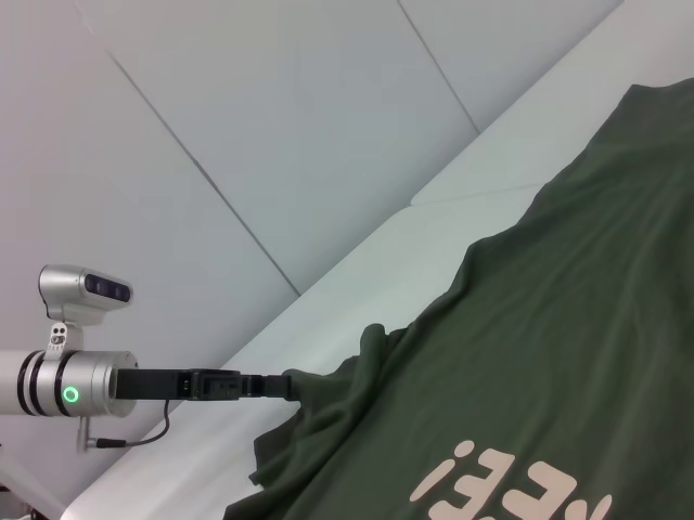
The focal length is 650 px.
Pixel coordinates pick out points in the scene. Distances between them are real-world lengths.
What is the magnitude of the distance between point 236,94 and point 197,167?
0.11 metres

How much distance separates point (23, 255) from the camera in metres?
0.81

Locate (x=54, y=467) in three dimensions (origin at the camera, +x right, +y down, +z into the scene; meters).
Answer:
(-0.372, 0.255, 0.827)

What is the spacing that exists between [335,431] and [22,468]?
20.64 inches

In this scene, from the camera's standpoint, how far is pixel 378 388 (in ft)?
1.69

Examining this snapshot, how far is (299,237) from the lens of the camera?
37.33 inches

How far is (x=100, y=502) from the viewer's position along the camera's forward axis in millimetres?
756

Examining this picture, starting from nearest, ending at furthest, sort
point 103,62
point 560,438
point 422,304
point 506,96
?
point 560,438 → point 422,304 → point 103,62 → point 506,96

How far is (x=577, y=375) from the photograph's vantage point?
38.5cm

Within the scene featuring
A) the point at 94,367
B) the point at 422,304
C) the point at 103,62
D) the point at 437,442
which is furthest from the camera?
the point at 103,62

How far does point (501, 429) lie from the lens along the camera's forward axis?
1.270 feet

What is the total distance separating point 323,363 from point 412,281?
128mm

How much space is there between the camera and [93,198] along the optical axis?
2.745ft

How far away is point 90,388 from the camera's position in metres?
0.51

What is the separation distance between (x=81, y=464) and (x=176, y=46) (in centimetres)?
54.9

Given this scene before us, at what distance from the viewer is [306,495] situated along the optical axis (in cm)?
44.9

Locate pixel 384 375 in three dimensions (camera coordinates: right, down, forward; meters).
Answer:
(0.025, 0.089, 0.521)

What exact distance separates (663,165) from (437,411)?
28.3cm

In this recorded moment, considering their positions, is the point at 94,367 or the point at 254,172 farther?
the point at 254,172

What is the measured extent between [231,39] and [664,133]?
0.57 m

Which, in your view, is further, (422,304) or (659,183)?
(422,304)

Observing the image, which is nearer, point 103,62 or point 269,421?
point 269,421

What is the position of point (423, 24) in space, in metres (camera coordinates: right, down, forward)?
(0.107, -0.365, 1.008)
